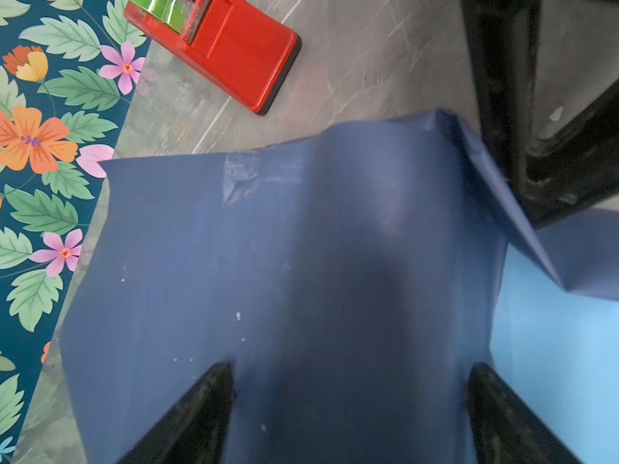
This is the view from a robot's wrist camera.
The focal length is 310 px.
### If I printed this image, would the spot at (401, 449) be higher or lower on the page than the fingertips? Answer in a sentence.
In the image, the spot at (401, 449) appears lower than the fingertips.

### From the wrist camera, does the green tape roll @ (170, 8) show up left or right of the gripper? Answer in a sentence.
Measured against the claw, the green tape roll @ (170, 8) lies left.

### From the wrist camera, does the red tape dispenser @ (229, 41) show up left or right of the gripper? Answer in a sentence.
Measured against the claw, the red tape dispenser @ (229, 41) lies left.

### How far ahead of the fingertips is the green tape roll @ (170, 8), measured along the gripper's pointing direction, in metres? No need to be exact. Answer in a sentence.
The gripper's remaining advance to be level with the green tape roll @ (170, 8) is 0.20 m.

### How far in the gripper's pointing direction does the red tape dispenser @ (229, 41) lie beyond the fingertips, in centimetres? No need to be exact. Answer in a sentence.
In the pointing direction, the distance still to close between the jaws and the red tape dispenser @ (229, 41) is 16 cm.

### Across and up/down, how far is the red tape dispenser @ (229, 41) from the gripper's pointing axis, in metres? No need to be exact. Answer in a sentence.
In the gripper frame, pointing the fingers straight at the red tape dispenser @ (229, 41) calls for a shift of 0.08 m left and 0.08 m up.

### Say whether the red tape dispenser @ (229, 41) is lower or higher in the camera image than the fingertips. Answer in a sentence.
In the camera image, the red tape dispenser @ (229, 41) appears higher than the fingertips.

